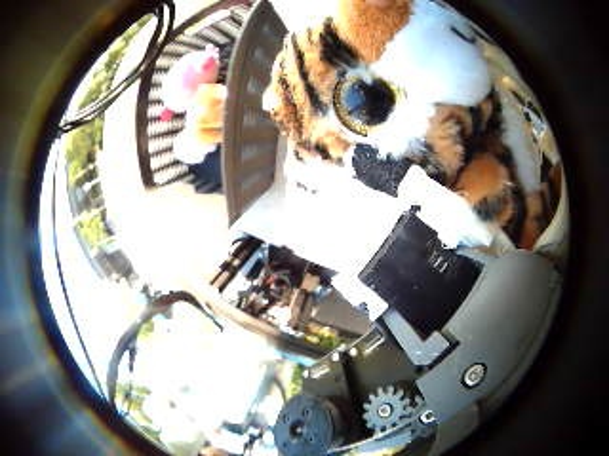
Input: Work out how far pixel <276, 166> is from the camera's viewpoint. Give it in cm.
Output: 26.0 centimeters
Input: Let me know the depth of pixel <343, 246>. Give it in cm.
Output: 31.5 centimeters
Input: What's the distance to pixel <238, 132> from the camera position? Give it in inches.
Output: 5.0 inches
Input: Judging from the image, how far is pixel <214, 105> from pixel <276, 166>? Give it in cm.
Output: 15.2 centimeters
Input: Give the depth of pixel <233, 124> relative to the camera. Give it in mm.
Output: 113 millimeters
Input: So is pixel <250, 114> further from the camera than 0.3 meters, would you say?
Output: No
